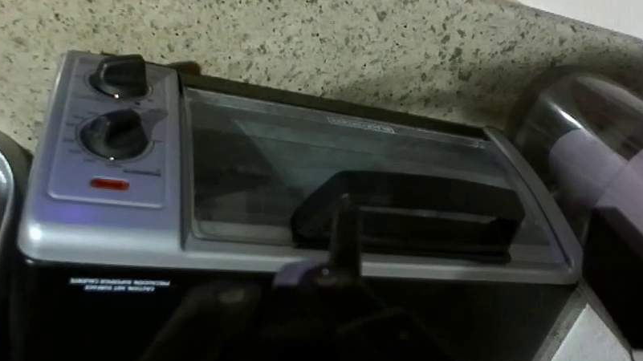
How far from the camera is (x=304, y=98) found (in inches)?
20.06

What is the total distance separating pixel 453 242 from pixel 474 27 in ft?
0.81

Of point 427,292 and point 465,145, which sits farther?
point 465,145

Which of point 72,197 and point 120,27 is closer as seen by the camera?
point 72,197

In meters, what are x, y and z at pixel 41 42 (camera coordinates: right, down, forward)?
(-0.211, -0.105, 0.462)

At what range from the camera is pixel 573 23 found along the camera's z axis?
0.58 meters

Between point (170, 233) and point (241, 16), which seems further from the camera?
point (241, 16)

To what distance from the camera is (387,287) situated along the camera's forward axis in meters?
0.39

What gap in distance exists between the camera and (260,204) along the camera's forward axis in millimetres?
378

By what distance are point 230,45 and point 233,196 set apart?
0.571 ft

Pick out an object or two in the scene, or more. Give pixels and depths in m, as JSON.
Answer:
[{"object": "black handle", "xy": [402, 194], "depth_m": 0.350}]

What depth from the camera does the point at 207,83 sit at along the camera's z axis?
0.46 metres

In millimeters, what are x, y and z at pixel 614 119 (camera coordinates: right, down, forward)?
(262, -55, 509)

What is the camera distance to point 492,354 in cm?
47.1

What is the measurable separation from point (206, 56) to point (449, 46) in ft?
0.73

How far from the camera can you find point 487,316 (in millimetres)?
440

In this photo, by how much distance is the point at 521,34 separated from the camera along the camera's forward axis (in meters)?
0.56

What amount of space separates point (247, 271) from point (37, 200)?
11.8 cm
